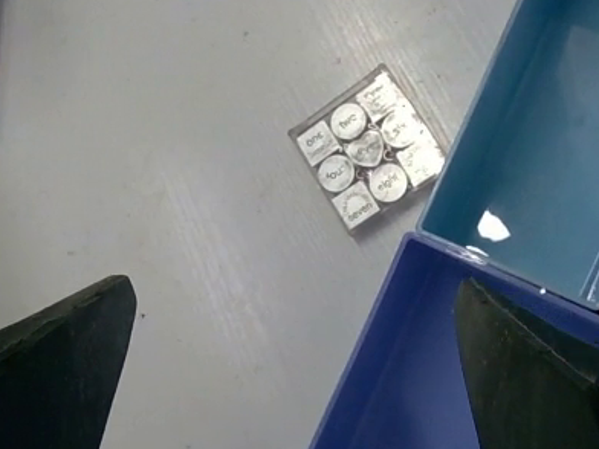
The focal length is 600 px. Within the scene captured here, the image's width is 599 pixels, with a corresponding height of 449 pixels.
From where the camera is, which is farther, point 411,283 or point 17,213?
point 17,213

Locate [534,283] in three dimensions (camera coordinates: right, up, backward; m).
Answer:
(0.087, -0.022, -0.219)

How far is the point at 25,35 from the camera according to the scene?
16.98 inches

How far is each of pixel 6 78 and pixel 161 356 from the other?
236 millimetres

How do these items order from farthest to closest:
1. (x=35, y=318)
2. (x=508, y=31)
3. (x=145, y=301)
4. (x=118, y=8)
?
(x=118, y=8) > (x=145, y=301) > (x=508, y=31) > (x=35, y=318)

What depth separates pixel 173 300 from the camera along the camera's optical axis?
0.36m

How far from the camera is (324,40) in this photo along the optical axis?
0.34 metres

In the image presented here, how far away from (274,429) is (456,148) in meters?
0.18

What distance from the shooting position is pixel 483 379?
123mm

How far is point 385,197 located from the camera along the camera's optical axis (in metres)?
0.31

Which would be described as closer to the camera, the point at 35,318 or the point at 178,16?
the point at 35,318

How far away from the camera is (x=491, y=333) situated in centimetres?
11.8

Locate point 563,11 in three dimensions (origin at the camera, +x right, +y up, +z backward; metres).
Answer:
(0.130, 0.105, -0.290)

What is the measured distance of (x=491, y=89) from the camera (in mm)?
246

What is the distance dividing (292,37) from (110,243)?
0.17 metres

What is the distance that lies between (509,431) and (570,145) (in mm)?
213

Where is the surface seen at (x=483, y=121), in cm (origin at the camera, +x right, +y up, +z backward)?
(8.0, 4.5, -25.8)

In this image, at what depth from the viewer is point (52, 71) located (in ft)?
1.37

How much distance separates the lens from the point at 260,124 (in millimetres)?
352

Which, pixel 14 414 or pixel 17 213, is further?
pixel 17 213

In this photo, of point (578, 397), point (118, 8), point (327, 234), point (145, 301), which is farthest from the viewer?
point (118, 8)

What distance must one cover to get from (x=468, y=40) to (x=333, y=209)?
115 millimetres

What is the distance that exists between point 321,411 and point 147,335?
4.61 inches
